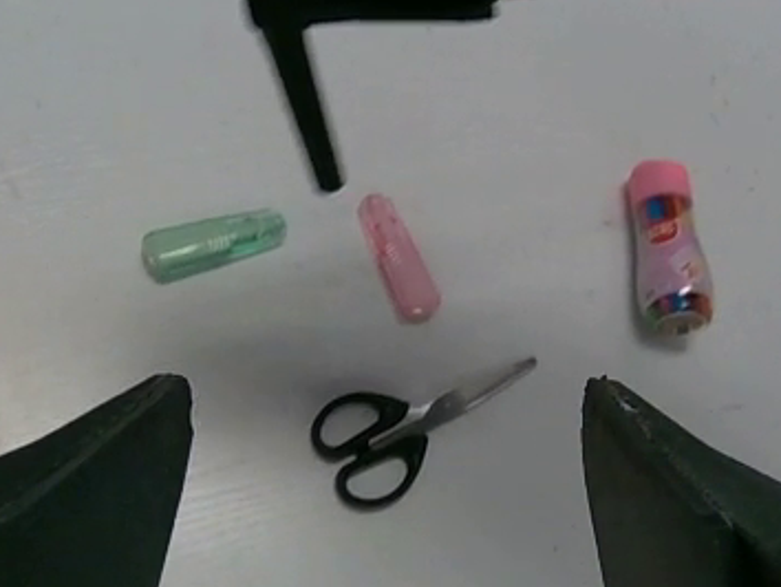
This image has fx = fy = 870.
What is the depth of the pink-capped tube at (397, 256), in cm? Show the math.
Real span ≈ 8.9 cm
Edge pixels: (371, 194), (425, 320)
Span in the image = √((425 - 371)² + (320 - 194)²) = 137 px
Depth = focal length × real span / span in the image = 870 × 8.9 / 137 = 56.5 cm
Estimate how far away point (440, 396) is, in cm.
51.7
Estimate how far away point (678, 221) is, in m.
0.591
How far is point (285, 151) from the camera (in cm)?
55.3
